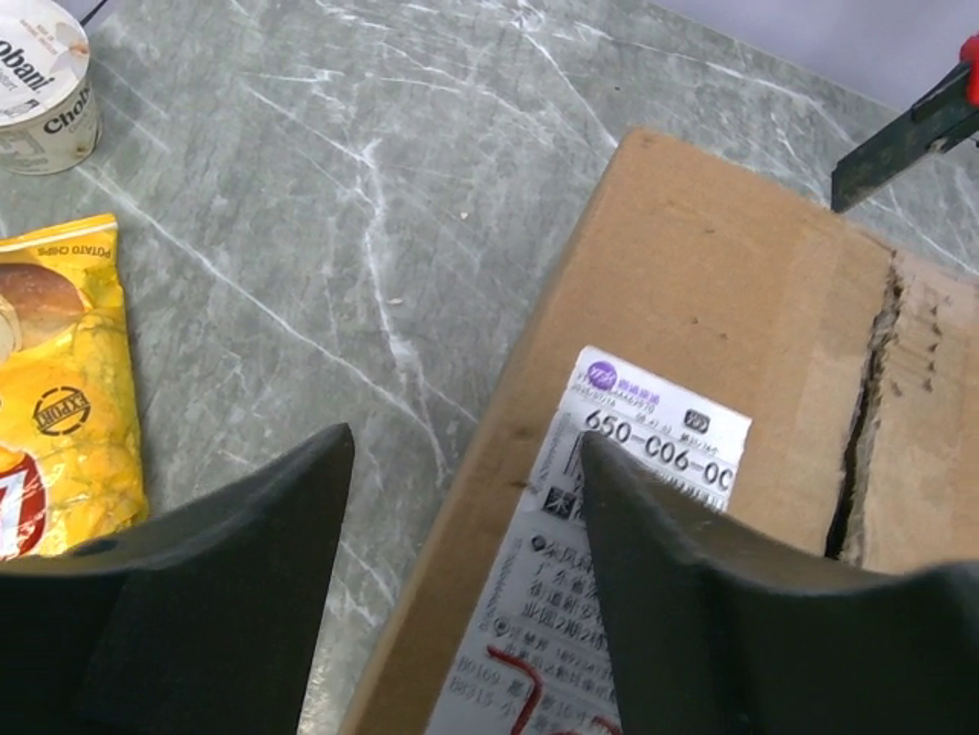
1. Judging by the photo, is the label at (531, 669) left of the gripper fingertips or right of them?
right
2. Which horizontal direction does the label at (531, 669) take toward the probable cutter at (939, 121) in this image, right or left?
right
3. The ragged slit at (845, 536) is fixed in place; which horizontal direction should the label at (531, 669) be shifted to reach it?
right
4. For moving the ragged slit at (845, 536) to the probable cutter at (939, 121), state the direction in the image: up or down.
up
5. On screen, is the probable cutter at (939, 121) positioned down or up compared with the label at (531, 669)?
up
